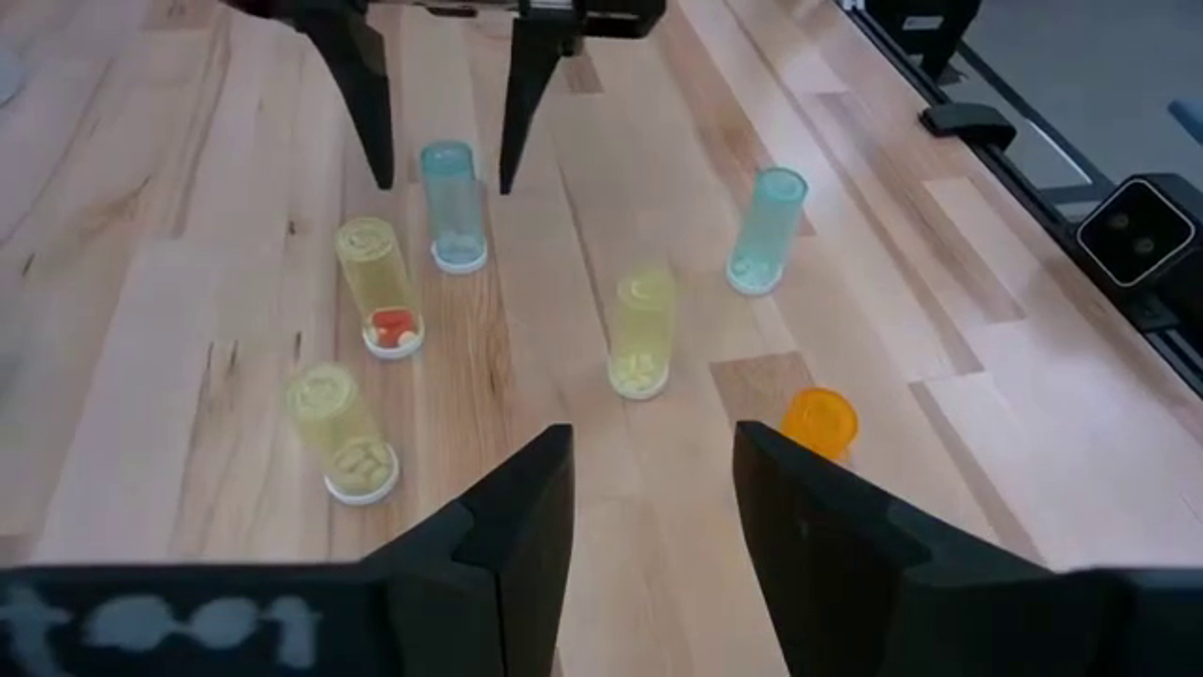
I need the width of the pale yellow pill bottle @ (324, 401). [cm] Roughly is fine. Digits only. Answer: 2
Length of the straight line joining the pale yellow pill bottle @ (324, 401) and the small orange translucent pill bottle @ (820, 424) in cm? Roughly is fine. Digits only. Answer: 16
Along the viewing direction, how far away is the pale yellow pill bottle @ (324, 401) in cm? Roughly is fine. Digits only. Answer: 19
